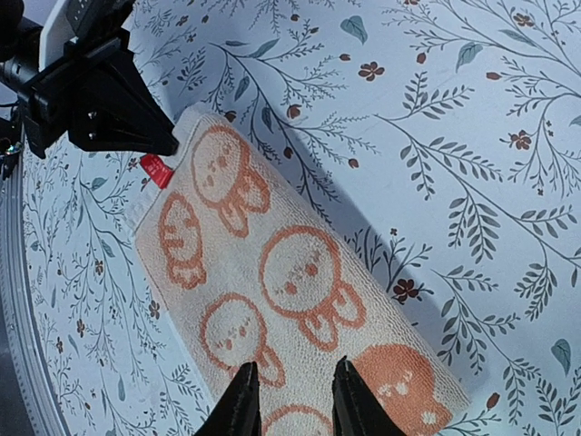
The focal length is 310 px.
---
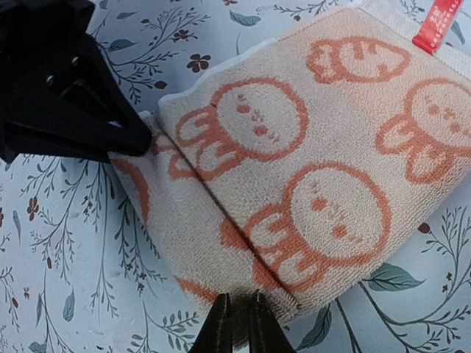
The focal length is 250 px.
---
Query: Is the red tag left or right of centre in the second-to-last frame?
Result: Left
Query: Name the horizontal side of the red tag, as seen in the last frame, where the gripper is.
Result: Left
